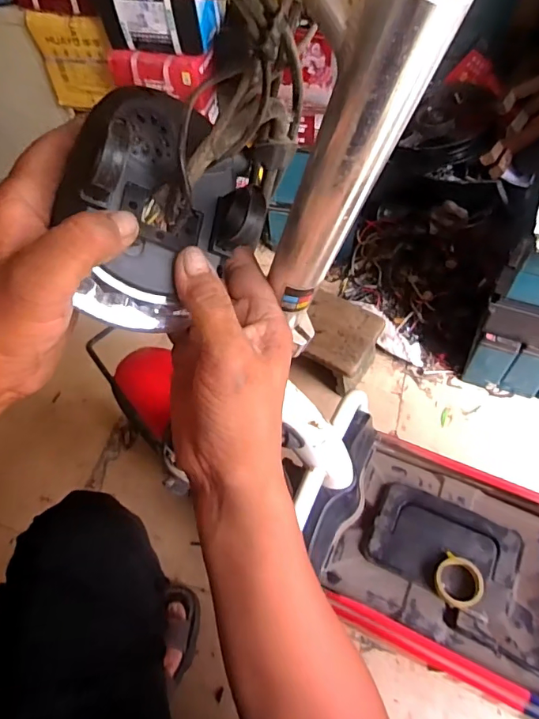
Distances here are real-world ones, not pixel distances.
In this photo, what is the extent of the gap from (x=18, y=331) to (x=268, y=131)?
18.1 centimetres

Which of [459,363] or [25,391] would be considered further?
[459,363]

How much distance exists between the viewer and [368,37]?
0.561ft

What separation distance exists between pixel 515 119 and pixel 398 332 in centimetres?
51.9

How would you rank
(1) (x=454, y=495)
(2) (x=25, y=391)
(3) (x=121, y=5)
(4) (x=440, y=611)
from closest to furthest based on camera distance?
(2) (x=25, y=391) < (4) (x=440, y=611) < (1) (x=454, y=495) < (3) (x=121, y=5)

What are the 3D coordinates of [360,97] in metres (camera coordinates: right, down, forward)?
(0.037, -0.105, 0.190)

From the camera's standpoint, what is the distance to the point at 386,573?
634 millimetres

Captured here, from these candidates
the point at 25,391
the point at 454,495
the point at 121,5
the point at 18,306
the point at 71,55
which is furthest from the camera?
the point at 71,55

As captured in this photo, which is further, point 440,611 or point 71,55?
point 71,55

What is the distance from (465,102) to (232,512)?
1188 millimetres

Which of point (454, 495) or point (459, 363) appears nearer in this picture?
point (454, 495)

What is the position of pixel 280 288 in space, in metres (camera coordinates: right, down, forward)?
(0.007, -0.045, 0.303)

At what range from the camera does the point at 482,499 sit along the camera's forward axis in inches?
26.57

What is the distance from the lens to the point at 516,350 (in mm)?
953

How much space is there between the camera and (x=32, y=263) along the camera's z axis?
0.714 feet

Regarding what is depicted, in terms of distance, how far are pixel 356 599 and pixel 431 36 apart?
62.5 centimetres

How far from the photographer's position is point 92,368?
1144mm

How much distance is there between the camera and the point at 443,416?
3.478 feet

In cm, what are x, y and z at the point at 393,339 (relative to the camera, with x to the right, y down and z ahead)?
(29.0, -4.6, 110.9)

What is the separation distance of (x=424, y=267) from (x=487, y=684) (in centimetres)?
86.7

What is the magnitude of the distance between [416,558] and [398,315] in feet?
2.194

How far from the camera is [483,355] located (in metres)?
1.007

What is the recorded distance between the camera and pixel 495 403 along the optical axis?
1069mm
